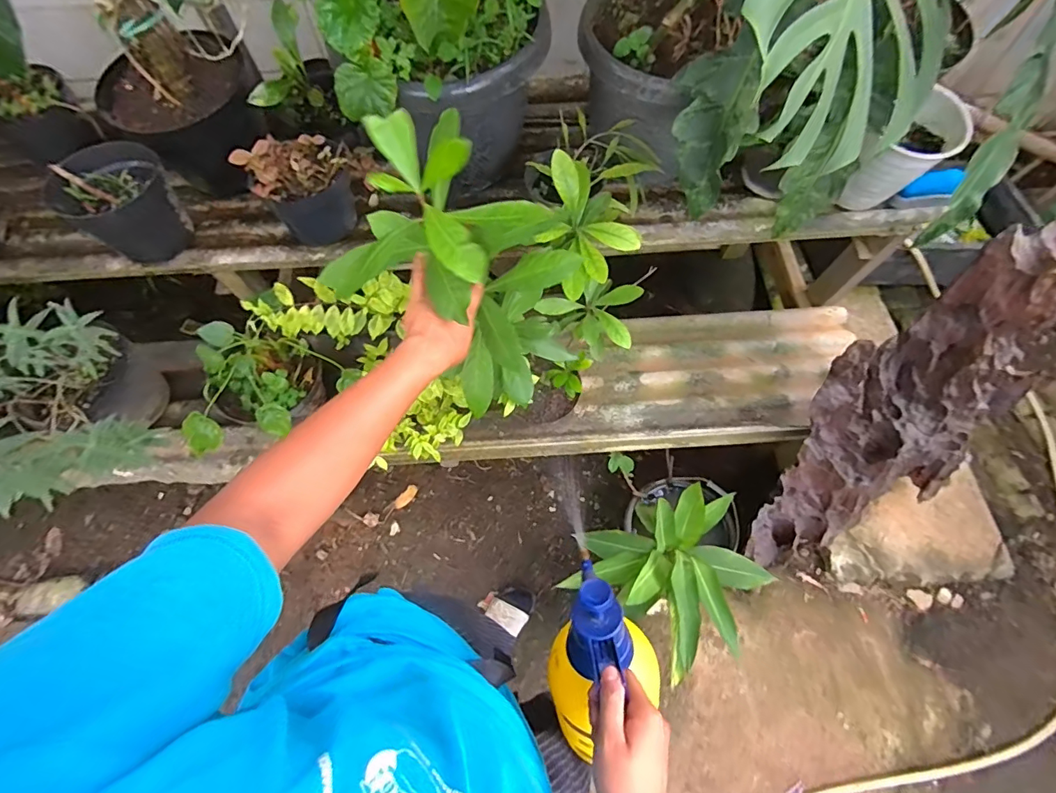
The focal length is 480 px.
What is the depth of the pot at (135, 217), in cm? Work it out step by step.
Edges: (88, 147), (147, 265)
Actual size ≈ 24.5 cm
Size in pixels = √((147 - 88)² + (265 - 147)²) = 132 px
Distance = focal length × actual size / size in pixels = 480 × 24.5 / 132 = 89.1 cm
